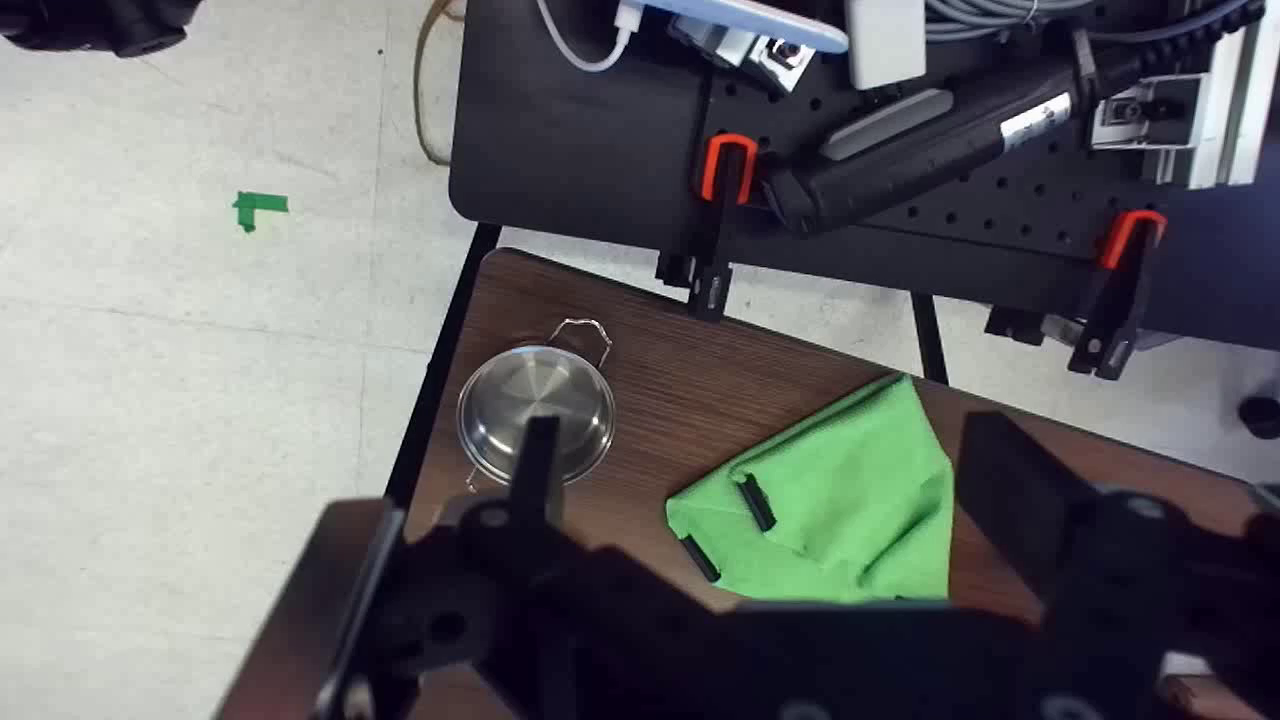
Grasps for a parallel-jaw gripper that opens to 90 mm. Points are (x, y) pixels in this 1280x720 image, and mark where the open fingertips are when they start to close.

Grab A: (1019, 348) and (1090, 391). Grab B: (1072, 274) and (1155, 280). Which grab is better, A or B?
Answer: B

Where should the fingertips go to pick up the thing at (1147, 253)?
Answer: [[1069, 281], [1142, 327]]

